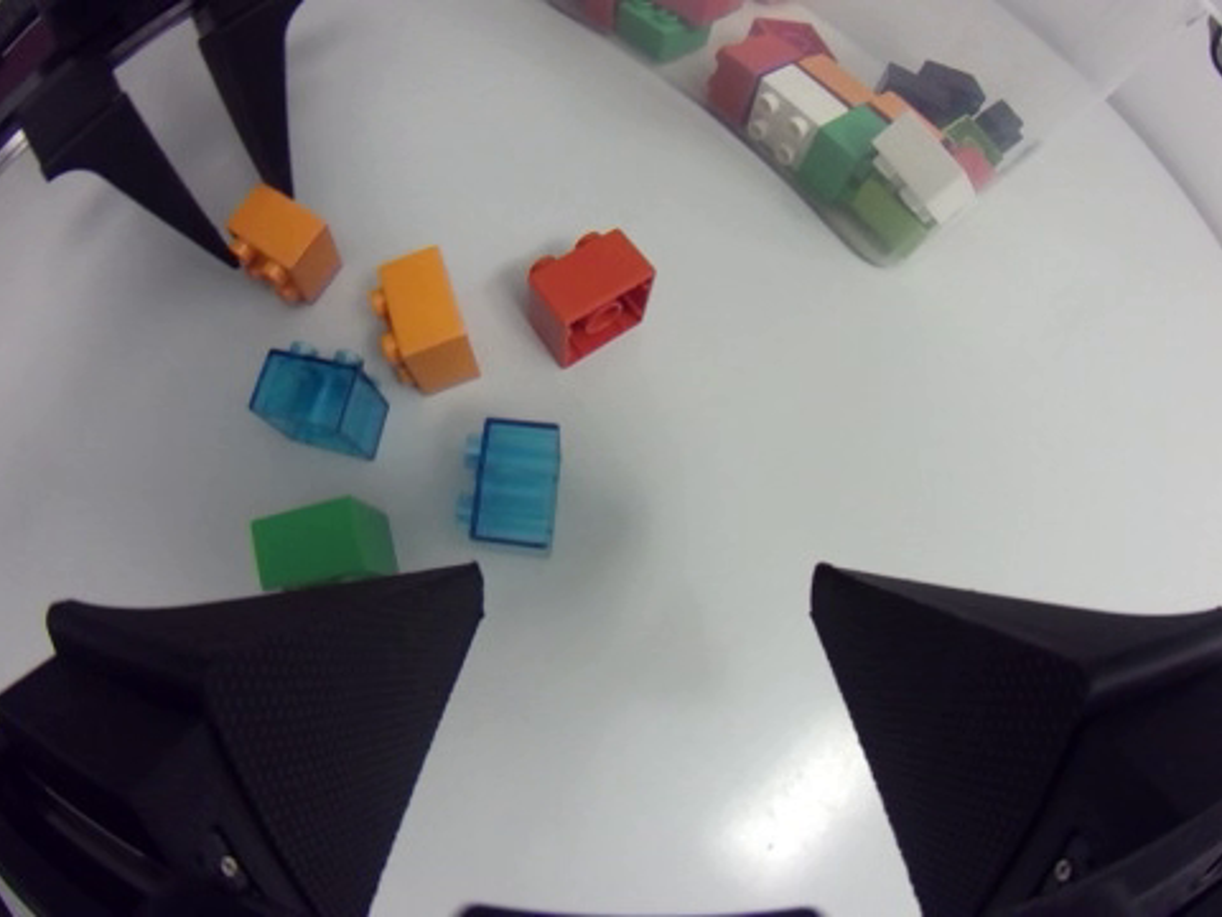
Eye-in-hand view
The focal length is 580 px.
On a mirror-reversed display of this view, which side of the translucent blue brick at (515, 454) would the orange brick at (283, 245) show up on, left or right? right
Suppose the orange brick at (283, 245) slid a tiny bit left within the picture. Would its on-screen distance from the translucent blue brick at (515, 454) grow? yes
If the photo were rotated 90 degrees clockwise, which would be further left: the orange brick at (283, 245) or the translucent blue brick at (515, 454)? the translucent blue brick
